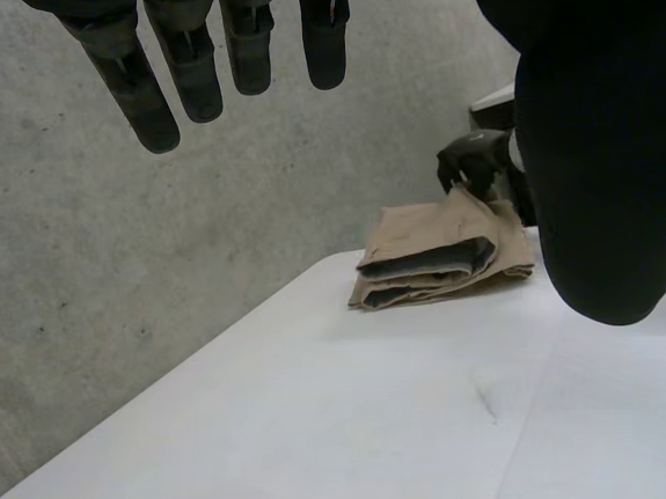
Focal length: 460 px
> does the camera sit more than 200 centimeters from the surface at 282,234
Nope.
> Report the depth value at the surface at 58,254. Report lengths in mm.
About 610 millimeters.
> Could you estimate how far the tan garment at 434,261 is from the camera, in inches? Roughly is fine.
About 23 inches.
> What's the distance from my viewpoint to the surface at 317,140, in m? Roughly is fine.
About 1.02 meters.
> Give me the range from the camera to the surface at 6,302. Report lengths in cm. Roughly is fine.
About 56 centimeters.
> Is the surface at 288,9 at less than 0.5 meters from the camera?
Nope.
